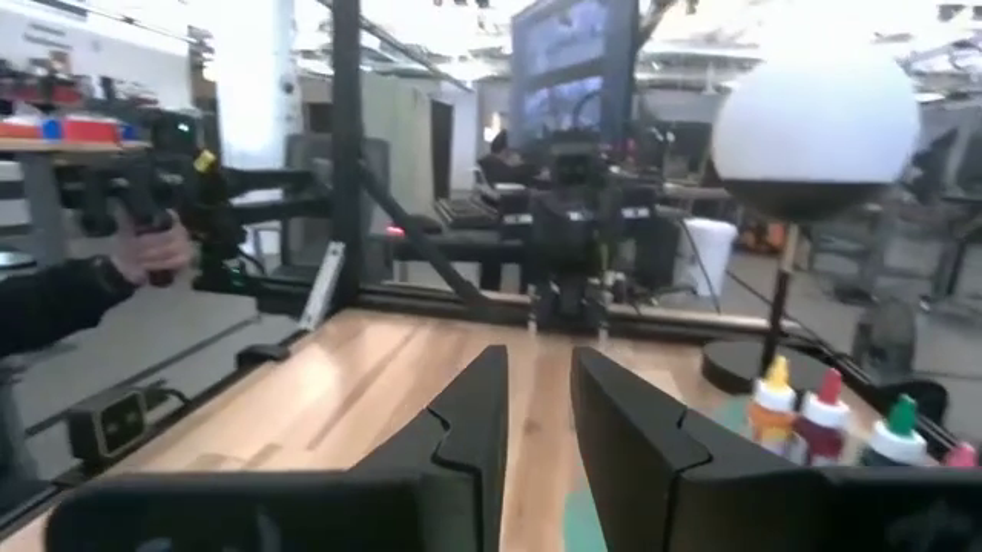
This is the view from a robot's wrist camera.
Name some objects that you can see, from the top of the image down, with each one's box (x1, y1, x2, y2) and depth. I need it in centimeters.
- wall-mounted monitor: [509, 0, 638, 150], 112.7 cm
- white globe lamp: [703, 40, 921, 393], 50.3 cm
- small paint bottle: [747, 356, 796, 455], 38.7 cm
- small paint bottle: [789, 368, 850, 466], 36.8 cm
- black power supply box: [66, 389, 150, 468], 38.6 cm
- small paint bottle: [859, 394, 927, 466], 32.9 cm

